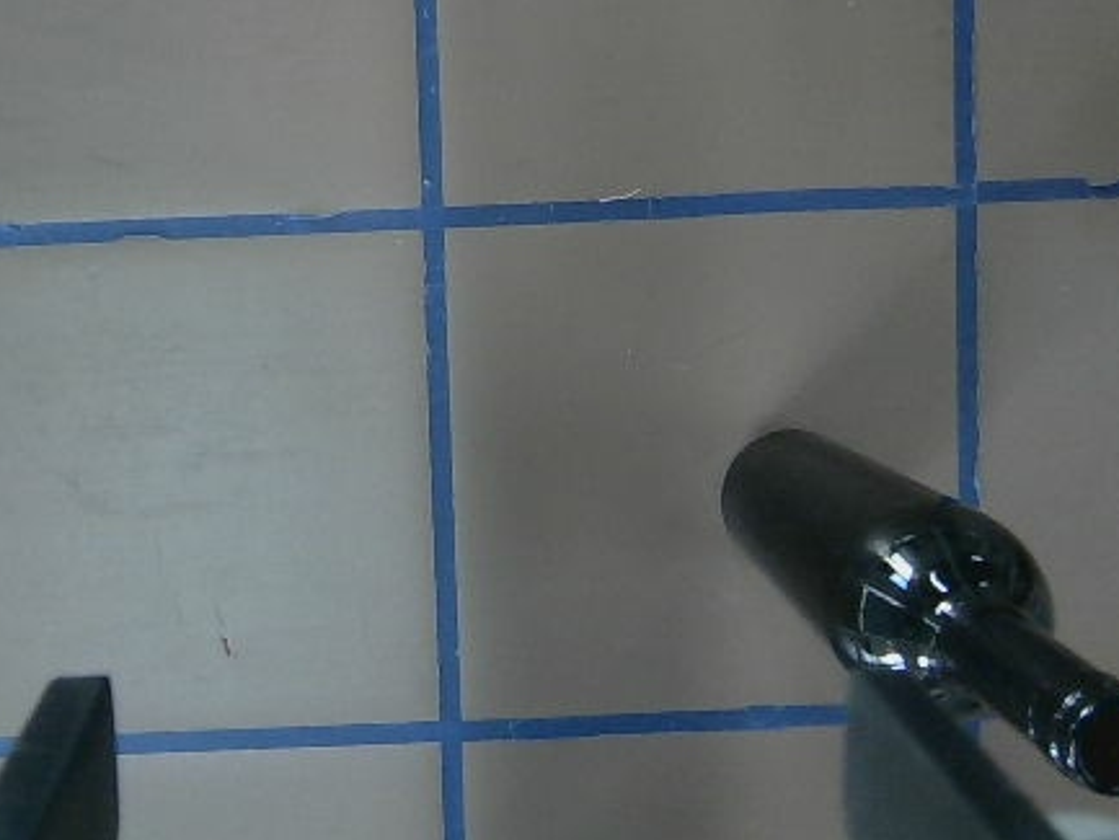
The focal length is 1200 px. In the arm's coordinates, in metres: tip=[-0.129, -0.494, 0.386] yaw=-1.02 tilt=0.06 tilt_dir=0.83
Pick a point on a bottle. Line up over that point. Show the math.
Bottle: pixel (921, 588)
Where the gripper would land: (422, 357)
Offset right in the picture ≈ 0.153 m
Offset up in the picture ≈ -0.054 m
Picture right, in the arm's axes = (cos(yaw), sin(yaw)) = (cos(-1.02), sin(-1.02)) = (0.523, -0.852)
Picture up, in the arm's axes = (-sin(yaw), cos(yaw)) = (0.852, 0.523)
Move = offset right · picture right + offset up · picture up = 0.153 · (0.523, -0.852) + (-0.054) · (0.852, 0.523) = (0.034, -0.159) m
New position = tip + move = (-0.129, -0.494) + (0.034, -0.159) = (-0.095, -0.653) m
Length of the move = √(0.034² + (-0.159)²) = 0.163 m
Lined up before moving (within 0.02 m)? 0.163 ≥ 0.02, so no
